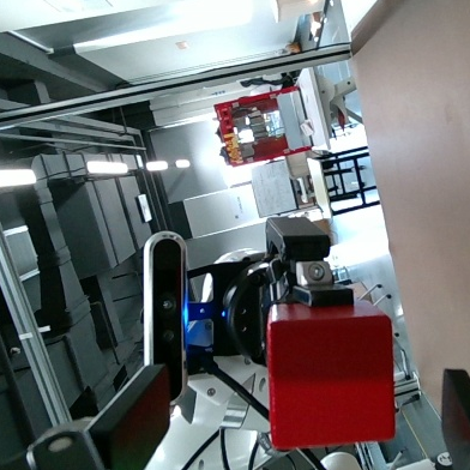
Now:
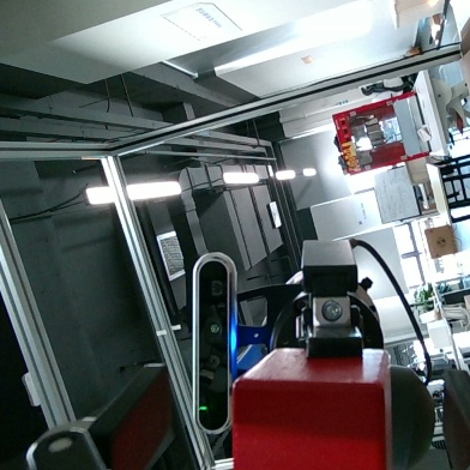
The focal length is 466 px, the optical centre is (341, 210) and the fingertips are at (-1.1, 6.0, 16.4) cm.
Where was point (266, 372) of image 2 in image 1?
[287, 316]
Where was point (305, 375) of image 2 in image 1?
[319, 317]
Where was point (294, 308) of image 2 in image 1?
[249, 281]
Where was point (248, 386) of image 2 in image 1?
[282, 326]
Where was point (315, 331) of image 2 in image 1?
[306, 288]
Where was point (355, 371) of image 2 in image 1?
[353, 314]
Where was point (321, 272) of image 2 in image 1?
[299, 241]
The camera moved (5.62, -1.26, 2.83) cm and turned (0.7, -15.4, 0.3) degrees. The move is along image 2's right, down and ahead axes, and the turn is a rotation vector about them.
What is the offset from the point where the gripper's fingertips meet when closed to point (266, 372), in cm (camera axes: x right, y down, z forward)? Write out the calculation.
In image 1: (287, 316)
Lens distortion: small
Corrected for the turn = (287, 316) rotated by (-0.7, 15.4, -0.3) degrees = (414, 323)
Parallax in x = 414 - 266 = 148 px
Pixels from centre = 414 - 341 = 73 px
Depth = (focal length * move right - pixels from centre * move ahead) / parallax = (466 * 5.62 - 73 * 2.83) / 148 = (2618.92 - 206.59) / 148 = 2412.33 / 148 = 16.3 cm
Right of the camera = (x - centre x) * depth / focal length = (266 - 341) * 16.3 / 466 = -2.6 cm
Down from the camera = (y - centre y) * depth / focal length = (372 - 210) * 16.3 / 466 = 5.7 cm
Offset = (right, down, depth) - fingertips = (-2.6, 5.7, 16.3) - (-1.1, 6.0, 16.4) = (-1.5, -0.3, -0.1) cm
Would closing now pinch that exact spot? yes
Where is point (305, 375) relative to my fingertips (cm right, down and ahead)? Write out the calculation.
In image 1: (319, 317)
Lens distortion: small
Corrected for the turn = (319, 317) rotated by (-0.7, 15.4, -0.3) degrees = (447, 325)
Parallax in x = 447 - 305 = 142 px
Pixels from centre = 447 - 341 = 106 px
Depth = (focal length * move right - pixels from centre * move ahead) / parallax = (466 * 5.62 - 106 * 2.83) / 142 = (2618.92 - 299.98) / 142 = 2318.94 / 142 = 16.3 cm
Right of the camera = (x - centre x) * depth / focal length = (305 - 341) * 16.3 / 466 = -1.3 cm
Down from the camera = (y - centre y) * depth / focal length = (375 - 210) * 16.3 / 466 = 5.8 cm
Offset = (right, down, depth) - fingertips = (-1.3, 5.8, 16.3) - (-1.1, 6.0, 16.4) = (-0.2, -0.2, -0.1) cm
Would closing now pinch that exact spot? yes
